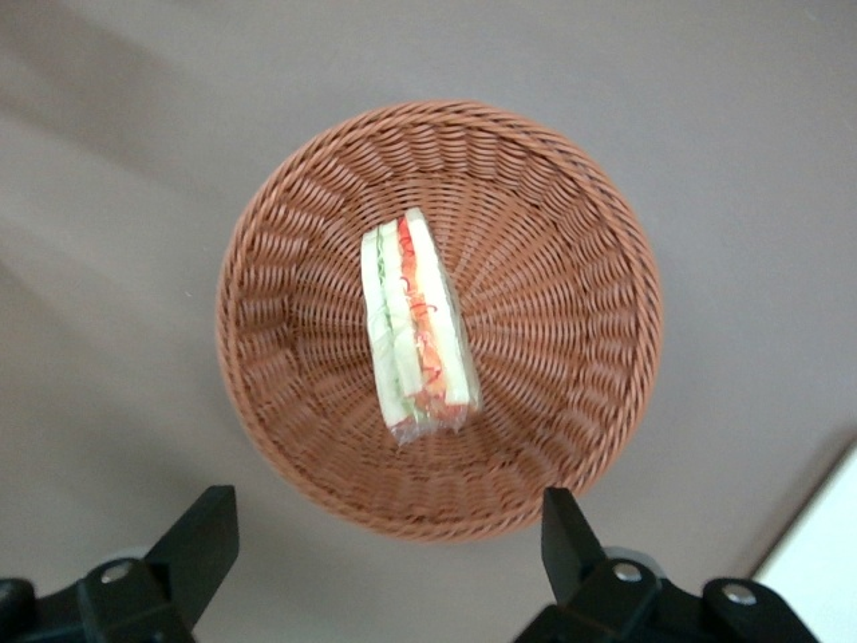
Q1. To grasp the sandwich, what opening width is needed, in cm? Reply in plain English.
A1. From the image, the width of the sandwich is estimated at 5.5 centimetres.

Q2. Which is at less depth: the sandwich or the basket? Reply in plain English.
A2. Of the two, the sandwich and the basket, the one nearest the camera is the sandwich.

